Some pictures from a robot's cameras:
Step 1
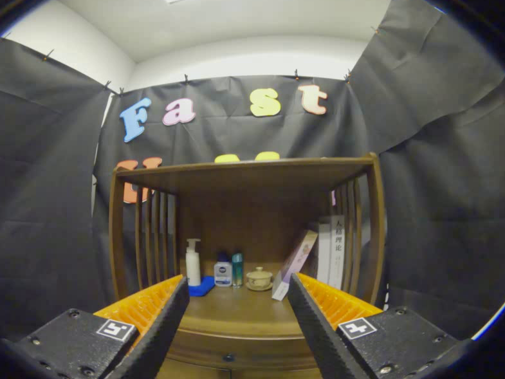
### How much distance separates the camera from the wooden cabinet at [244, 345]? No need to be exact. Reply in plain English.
The camera is 0.29 m from the wooden cabinet at [244, 345].

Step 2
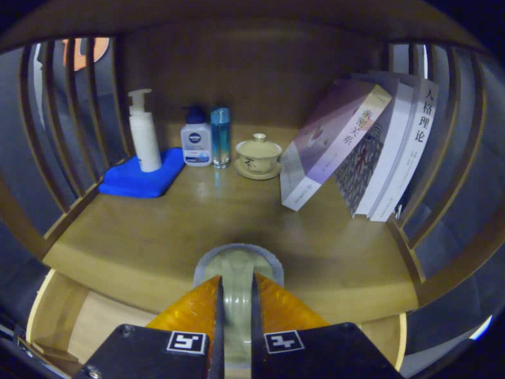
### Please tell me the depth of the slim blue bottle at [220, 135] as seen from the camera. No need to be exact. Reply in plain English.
Depth: 0.37 m.

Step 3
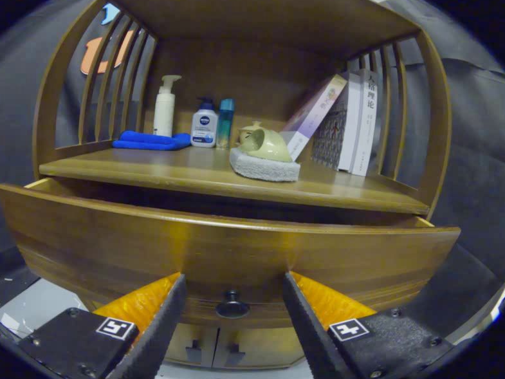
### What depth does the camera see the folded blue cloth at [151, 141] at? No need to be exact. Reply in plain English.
The camera is 0.36 m from the folded blue cloth at [151, 141].

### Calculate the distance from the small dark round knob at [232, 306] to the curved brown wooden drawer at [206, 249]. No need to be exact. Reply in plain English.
Somewhere around 0.05 m.

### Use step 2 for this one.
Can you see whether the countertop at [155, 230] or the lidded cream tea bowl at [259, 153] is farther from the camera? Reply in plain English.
It's the lidded cream tea bowl.

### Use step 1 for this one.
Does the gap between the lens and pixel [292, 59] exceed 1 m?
yes

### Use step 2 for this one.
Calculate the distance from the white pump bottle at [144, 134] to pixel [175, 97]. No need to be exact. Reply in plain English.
About 0.11 m apart.

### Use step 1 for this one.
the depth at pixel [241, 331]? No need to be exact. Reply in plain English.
I'd say 0.33 m.

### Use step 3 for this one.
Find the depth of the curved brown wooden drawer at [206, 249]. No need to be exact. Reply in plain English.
Close to 0.13 m.

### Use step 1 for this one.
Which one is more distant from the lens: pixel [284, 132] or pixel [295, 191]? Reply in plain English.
Pixel [284, 132] is further.

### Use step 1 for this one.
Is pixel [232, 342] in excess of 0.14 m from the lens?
yes

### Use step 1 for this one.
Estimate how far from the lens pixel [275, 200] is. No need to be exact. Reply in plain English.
0.69 m from the camera.

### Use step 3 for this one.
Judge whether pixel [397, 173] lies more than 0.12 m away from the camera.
yes

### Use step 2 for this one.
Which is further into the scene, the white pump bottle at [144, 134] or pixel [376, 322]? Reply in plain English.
The white pump bottle at [144, 134] is deeper.

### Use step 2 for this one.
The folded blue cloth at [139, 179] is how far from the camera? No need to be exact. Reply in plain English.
Somewhere near 0.32 m.

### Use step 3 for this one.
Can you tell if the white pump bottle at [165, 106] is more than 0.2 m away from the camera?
yes

